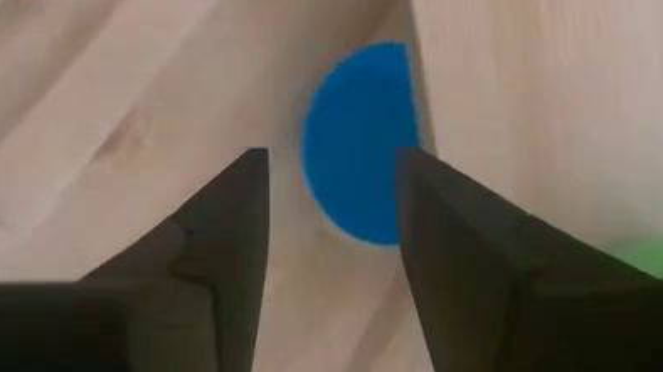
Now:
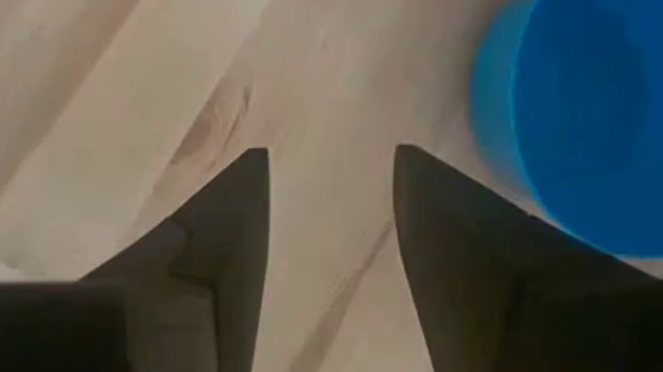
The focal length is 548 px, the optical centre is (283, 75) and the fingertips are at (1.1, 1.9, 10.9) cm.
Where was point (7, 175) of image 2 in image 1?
out of view
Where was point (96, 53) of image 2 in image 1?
[51, 83]
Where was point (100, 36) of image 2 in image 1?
[54, 72]
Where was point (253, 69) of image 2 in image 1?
[152, 105]
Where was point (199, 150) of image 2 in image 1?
[114, 152]
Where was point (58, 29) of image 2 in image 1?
[26, 67]
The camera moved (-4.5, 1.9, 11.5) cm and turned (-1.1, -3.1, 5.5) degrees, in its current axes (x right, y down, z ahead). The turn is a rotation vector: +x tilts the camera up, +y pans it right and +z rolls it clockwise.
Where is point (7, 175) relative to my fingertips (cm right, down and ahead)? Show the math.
Same point in image 1: out of view, so can't triangulate
Depth by eye ~ 19.1 cm
Right of the camera = (x - centre x) * depth / focal length = (7 - 283) * 19.1 / 548 = -9.6 cm
Down from the camera = (y - centre y) * depth / focal length = (175 - 75) * 19.1 / 548 = 3.5 cm
From the fingertips = (right, down, depth) - fingertips = (-9.6, 3.5, 19.1) - (1.1, 1.9, 10.9) = (-10.7, 1.6, 8.2) cm
Is that point where the fingertips would close? no
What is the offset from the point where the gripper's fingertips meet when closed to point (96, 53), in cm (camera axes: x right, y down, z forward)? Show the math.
Same point in image 1: (51, 83)
Lens distortion: small
With the camera's turn undone = (51, 83) rotated by (1.1, 3.1, -5.5) degrees = (87, 93)
Parallax in y = 93 - 53 = 40 px
Pixels from centre = 93 - 75 = 18 px
Depth = (focal length * move down - pixels from centre * move ahead) / parallax = (548 * 1.9 - 18 * 11.5) / 40 = (1041.2 - 207) / 40 = 834.2 / 40 = 20.9 cm
Right of the camera = (x - centre x) * depth / focal length = (96 - 283) * 20.9 / 548 = -7.1 cm
Down from the camera = (y - centre y) * depth / focal length = (53 - 75) * 20.9 / 548 = -0.8 cm
From the fingertips = (right, down, depth) - fingertips = (-7.1, -0.8, 20.9) - (1.1, 1.9, 10.9) = (-8.2, -2.7, 10.0) cm
Is that point where the fingertips would close? no
